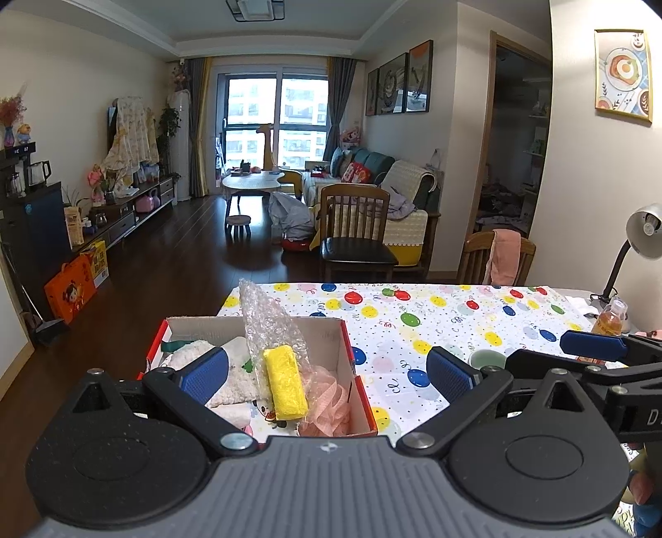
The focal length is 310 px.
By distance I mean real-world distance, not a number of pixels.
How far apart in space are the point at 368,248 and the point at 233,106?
3.993 meters

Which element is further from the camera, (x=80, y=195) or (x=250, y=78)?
(x=250, y=78)

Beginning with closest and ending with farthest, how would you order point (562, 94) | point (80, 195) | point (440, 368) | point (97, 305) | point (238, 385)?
point (440, 368) < point (238, 385) < point (562, 94) < point (97, 305) < point (80, 195)

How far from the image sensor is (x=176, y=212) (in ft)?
12.103

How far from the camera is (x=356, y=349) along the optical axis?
565 millimetres

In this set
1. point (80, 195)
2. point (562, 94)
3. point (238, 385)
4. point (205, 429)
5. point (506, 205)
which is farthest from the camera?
point (506, 205)

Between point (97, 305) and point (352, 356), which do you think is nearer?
point (352, 356)

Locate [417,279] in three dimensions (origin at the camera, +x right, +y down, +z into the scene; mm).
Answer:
(702, 27, 2375)

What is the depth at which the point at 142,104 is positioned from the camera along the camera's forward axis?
9.485ft

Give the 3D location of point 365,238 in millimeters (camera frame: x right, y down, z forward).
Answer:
(243, -242, 2013)

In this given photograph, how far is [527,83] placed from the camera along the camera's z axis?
2388mm

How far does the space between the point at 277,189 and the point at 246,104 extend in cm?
228.0

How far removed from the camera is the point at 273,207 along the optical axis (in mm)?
2627

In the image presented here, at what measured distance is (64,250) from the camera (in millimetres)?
1598

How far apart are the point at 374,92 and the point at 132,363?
13.115 feet

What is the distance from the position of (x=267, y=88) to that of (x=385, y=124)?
7.286ft

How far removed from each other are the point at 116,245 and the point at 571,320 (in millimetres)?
3457

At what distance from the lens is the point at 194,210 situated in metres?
3.859

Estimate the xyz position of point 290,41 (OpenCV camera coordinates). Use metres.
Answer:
(-0.522, -3.230, 3.355)

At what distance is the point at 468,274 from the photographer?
1.272 meters

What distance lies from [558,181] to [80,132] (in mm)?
3531

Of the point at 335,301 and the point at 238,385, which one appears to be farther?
the point at 335,301

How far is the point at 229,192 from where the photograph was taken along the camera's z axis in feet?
10.306
